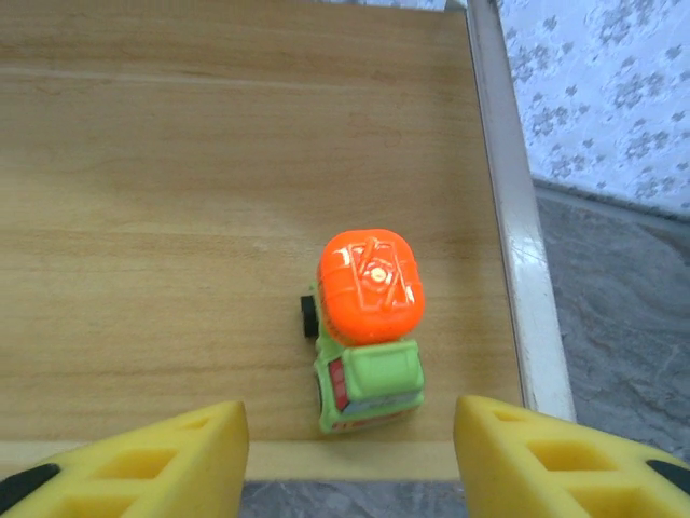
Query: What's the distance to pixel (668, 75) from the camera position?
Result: About 40.9 centimeters from the camera.
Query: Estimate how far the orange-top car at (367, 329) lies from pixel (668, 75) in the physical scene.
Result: 48.0 centimeters
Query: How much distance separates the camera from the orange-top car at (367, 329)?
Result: Close to 10.2 centimeters.
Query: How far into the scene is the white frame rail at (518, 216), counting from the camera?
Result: The depth is 12.8 centimeters.
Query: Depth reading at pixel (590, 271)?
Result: Pixel (590, 271) sits about 52.6 centimeters away.
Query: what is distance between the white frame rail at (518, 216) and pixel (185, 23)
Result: It's about 16.2 centimeters.
